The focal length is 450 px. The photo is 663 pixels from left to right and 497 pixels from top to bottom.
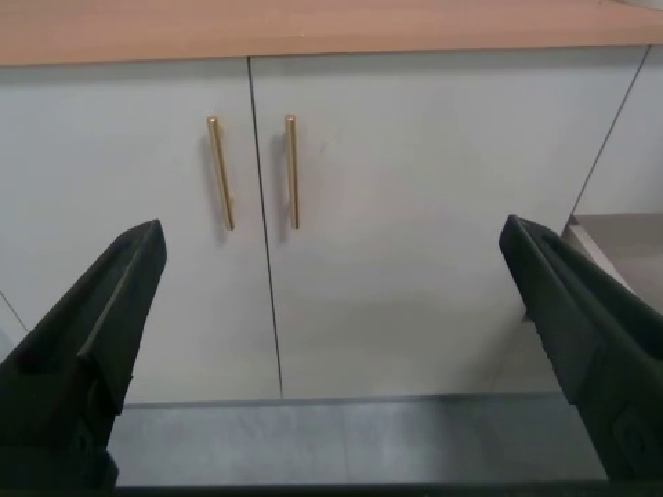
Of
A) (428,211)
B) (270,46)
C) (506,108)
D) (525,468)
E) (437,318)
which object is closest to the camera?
(270,46)

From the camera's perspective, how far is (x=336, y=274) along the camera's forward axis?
67.2 cm

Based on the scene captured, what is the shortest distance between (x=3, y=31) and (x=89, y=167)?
0.511 feet

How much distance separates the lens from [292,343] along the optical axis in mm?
777

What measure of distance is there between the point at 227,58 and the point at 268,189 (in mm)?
165

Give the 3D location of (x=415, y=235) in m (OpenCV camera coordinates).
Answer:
(0.113, -0.018, 0.636)

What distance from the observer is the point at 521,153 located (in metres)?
0.563

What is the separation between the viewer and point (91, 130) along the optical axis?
0.483m

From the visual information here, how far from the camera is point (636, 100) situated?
20.87 inches

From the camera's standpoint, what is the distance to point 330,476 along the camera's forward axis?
88.9 centimetres

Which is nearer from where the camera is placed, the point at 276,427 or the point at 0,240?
the point at 0,240

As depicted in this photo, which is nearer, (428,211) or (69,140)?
(69,140)

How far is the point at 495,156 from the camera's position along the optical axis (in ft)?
1.845

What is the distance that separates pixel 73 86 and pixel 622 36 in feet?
1.831

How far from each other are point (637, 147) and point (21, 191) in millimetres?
760

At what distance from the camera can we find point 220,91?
1.540ft

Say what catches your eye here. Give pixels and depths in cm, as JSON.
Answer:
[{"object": "white cabinet doors", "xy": [415, 249], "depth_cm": 65.5}]

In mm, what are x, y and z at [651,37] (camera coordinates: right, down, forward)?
(317, -209, 468)
